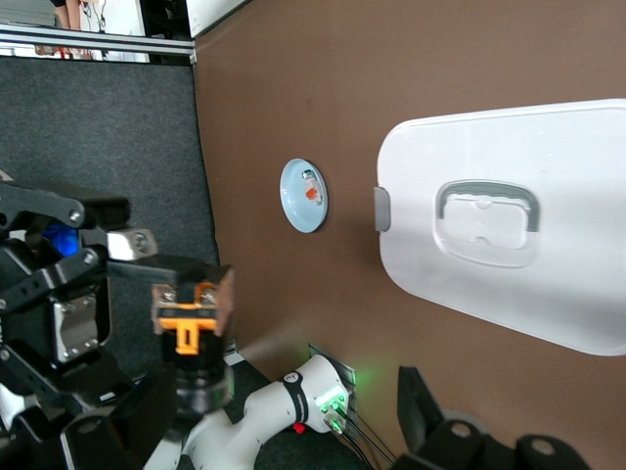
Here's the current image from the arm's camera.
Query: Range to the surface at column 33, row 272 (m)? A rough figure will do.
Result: 0.25 meters
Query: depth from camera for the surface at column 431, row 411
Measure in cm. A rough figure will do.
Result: 11 centimeters
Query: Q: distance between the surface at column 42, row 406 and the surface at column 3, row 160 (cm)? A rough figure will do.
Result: 120 centimeters
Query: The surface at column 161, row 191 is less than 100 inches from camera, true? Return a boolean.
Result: true
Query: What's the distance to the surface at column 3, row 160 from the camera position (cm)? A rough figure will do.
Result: 113 centimeters
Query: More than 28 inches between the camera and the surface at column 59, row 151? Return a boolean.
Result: true
